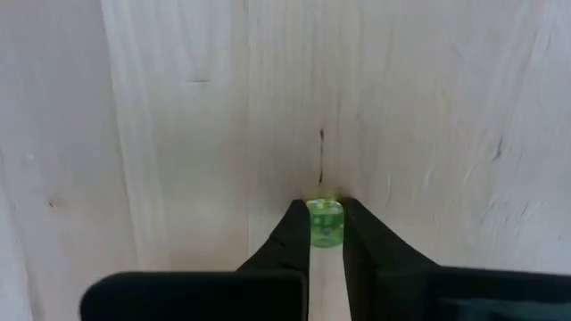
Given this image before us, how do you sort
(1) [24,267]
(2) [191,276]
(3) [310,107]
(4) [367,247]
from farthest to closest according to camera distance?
(1) [24,267]
(3) [310,107]
(4) [367,247]
(2) [191,276]

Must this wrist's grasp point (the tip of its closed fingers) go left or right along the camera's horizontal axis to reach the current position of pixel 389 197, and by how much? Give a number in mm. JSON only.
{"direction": "right", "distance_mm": 26}

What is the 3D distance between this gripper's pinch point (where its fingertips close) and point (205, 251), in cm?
4.5

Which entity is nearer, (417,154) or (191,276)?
(191,276)

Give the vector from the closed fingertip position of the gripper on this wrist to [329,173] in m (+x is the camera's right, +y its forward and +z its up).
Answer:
(0.004, -0.010, 0.016)

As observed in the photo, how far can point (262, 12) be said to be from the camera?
0.273 ft

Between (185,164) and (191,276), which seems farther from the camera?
(185,164)

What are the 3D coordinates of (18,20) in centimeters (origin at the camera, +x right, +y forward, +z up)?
(-8.0, 8.5, 4.2)

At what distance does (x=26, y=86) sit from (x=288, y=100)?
0.084 meters

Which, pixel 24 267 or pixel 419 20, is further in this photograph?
pixel 24 267

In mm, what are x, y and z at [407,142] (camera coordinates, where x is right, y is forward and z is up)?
(39, 95, 7)

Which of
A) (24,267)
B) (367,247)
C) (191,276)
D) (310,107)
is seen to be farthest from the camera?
(24,267)

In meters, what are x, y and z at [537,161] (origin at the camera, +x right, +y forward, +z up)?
(0.084, 0.097, 0.001)

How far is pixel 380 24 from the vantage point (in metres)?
0.084

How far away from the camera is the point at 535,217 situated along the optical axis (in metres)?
0.103

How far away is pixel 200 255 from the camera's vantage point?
0.112m

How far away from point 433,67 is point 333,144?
0.125 ft

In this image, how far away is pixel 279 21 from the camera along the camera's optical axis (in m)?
0.084

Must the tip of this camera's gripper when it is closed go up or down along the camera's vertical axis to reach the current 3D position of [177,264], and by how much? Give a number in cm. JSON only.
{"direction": "down", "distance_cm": 2.1}

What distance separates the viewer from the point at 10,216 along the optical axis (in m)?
0.108

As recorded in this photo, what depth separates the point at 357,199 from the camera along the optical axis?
102mm

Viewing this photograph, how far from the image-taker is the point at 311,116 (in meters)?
0.093

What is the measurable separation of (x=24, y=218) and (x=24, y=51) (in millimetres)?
62

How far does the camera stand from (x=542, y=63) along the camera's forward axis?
0.283 feet

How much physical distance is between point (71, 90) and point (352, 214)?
9.8cm

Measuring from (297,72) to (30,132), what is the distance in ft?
0.302

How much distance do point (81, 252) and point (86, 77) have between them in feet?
0.225
